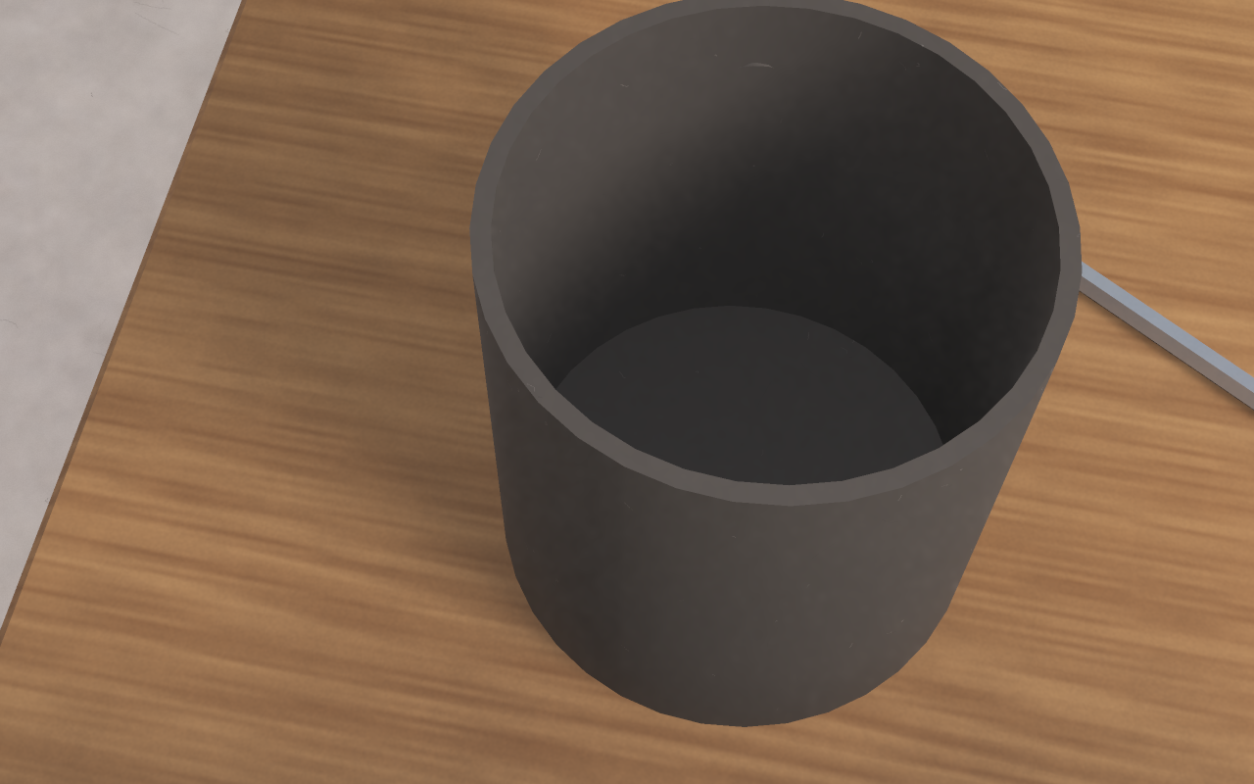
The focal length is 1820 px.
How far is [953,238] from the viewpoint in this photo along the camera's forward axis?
302mm

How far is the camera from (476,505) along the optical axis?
13.37 inches

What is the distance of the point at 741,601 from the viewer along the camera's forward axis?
268mm

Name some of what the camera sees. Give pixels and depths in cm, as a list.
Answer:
- mug (761,336): 35.3 cm

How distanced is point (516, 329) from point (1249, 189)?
16.6 centimetres

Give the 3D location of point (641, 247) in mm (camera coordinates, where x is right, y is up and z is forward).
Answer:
(3, 26, 329)

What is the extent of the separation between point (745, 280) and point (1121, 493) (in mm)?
81

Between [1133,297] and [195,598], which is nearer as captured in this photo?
[195,598]

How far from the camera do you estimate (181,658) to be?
325mm

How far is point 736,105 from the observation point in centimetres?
29.9

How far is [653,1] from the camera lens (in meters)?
0.40

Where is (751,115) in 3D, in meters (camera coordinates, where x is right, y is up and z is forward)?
(0.021, 0.046, 0.302)

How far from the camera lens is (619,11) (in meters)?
0.40

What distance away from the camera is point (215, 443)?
1.133 ft

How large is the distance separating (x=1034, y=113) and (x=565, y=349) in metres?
0.12

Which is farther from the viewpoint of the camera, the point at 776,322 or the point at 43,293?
the point at 43,293

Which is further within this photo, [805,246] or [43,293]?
[43,293]
